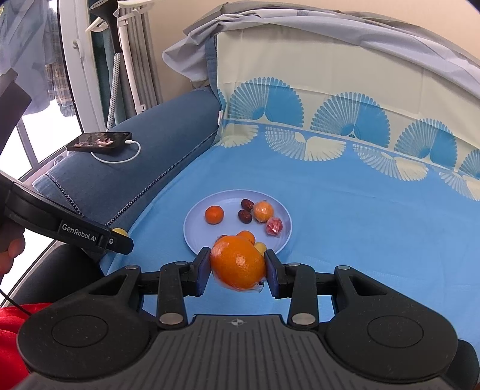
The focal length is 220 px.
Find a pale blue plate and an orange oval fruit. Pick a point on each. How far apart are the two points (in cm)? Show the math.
Pale blue plate: pixel (199, 233), depth ≈ 41.1 cm
Orange oval fruit: pixel (237, 263), depth ≈ 12.1 cm
Difference in the image plane ≈ 7.8 cm
Depth difference = 41.1 - 12.1 = 29.0 cm
Total distance = sqrt(difference in the image plane^2 + depth difference^2) = sqrt(7.8^2 + 29.0^2) = 30.0 cm
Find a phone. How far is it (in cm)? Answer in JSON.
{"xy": [99, 142], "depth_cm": 39.4}
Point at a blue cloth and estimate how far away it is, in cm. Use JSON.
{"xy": [410, 235], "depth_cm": 36.0}
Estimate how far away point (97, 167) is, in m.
0.366
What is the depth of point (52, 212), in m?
0.113
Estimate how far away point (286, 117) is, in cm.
69.3
